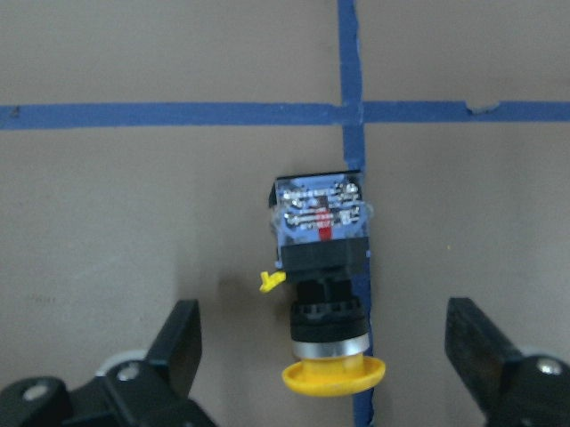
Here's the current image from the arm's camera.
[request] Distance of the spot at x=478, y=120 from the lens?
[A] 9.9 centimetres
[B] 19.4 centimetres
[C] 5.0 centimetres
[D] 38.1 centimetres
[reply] B
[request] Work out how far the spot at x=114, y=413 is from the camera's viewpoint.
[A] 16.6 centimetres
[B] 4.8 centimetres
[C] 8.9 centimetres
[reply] C
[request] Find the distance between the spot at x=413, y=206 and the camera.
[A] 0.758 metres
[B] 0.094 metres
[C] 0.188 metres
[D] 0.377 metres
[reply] C
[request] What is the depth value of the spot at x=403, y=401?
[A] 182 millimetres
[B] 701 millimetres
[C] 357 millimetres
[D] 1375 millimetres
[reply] A
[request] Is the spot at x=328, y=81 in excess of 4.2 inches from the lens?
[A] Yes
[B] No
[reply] A
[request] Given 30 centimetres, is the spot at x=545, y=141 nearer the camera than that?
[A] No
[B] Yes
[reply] B
